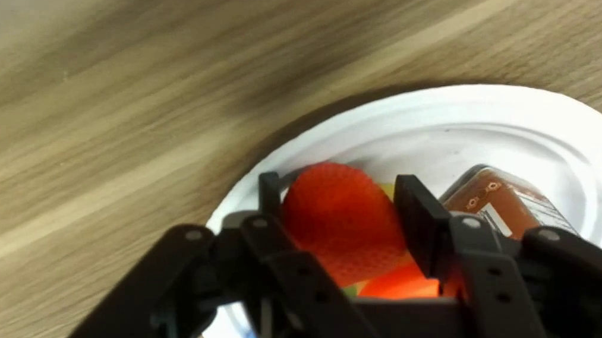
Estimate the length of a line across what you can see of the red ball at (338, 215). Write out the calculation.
Actual size ≈ 4.9 cm
Endpoints: (297, 176), (394, 269)
Apparent size = √((394 - 297)² + (269 - 176)²) = 134 px
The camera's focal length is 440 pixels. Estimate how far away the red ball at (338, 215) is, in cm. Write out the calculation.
Distance from the camera = focal length · actual size / apparent size = 440 · 4.9 / 134 = 16.1 cm
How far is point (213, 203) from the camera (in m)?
0.202
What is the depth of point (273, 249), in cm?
11.2
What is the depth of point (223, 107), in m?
0.172
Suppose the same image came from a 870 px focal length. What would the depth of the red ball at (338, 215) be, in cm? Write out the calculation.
Distance from the camera = focal length · actual size / apparent size = 870 · 4.9 / 134 = 31.8 cm
